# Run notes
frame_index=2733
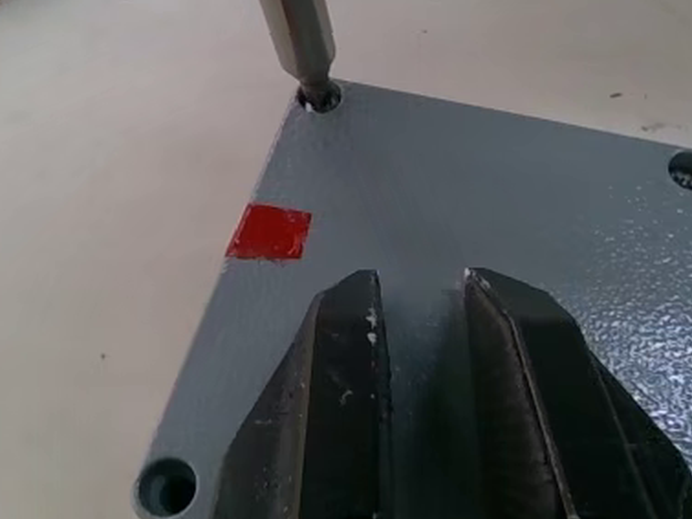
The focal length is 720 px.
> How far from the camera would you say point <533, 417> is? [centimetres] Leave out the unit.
7
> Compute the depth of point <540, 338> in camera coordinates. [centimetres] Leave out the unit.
8
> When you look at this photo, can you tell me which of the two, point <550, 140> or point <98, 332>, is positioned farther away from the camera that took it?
point <98, 332>
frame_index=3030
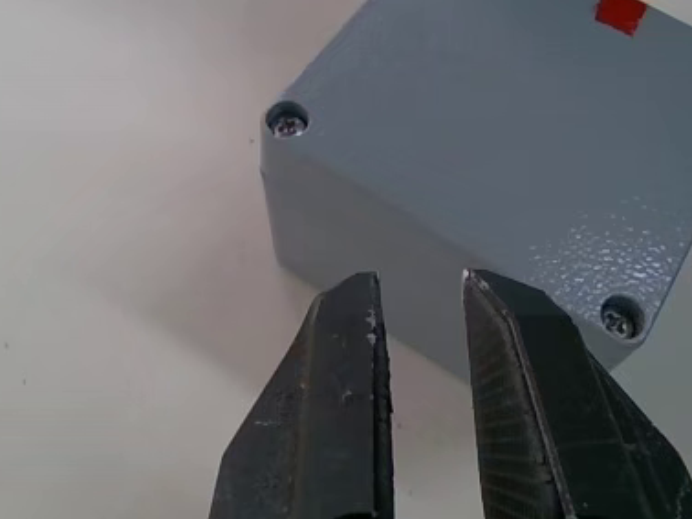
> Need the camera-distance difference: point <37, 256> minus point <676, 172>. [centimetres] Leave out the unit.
5
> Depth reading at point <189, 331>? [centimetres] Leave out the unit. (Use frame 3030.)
17
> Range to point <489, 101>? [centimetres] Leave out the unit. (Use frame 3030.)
13
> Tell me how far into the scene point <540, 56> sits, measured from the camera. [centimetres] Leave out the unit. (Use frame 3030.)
14
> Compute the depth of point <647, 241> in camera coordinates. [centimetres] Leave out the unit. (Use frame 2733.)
11
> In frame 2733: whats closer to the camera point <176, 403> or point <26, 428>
point <176, 403>
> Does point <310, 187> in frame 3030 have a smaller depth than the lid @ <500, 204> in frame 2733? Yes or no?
no
